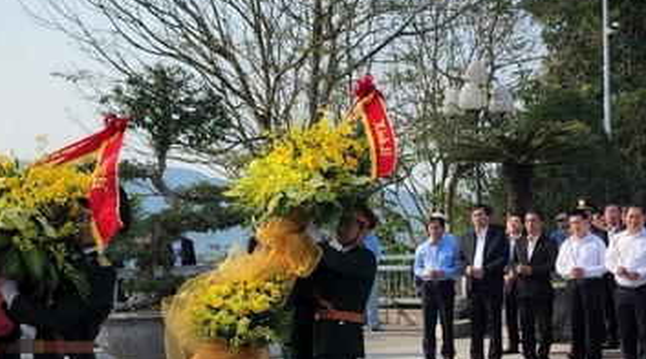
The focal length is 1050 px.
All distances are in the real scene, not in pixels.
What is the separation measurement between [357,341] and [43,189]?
223 centimetres

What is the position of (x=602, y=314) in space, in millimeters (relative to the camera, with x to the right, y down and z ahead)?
(2987, 1441, 10952)

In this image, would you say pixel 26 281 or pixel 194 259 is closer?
pixel 26 281

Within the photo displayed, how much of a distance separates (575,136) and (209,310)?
8574 mm

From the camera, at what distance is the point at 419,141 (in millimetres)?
20307

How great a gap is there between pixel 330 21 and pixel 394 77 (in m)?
3.37

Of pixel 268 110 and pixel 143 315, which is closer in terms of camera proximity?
pixel 143 315

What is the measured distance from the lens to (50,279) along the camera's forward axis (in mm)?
5044

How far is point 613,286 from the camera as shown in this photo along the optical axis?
11.6m

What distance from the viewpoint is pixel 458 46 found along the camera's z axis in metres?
21.8

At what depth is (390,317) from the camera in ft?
57.7

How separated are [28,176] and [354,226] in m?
1.99

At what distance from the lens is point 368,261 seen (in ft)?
21.2

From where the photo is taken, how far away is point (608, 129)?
20.4m

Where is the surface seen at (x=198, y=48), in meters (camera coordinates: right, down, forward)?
(-2.07, -2.22, 18.39)

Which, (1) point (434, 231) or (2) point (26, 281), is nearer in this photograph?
(2) point (26, 281)

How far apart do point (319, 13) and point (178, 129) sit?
250 inches

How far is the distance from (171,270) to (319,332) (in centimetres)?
467

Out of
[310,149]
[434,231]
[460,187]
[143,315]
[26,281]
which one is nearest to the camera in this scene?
[26,281]

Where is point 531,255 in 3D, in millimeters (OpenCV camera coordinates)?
(2295, 837, 11405)

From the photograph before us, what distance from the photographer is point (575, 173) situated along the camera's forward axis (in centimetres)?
1644

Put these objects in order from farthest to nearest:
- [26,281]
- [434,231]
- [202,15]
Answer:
[202,15]
[434,231]
[26,281]

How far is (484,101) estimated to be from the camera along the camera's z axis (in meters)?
14.4
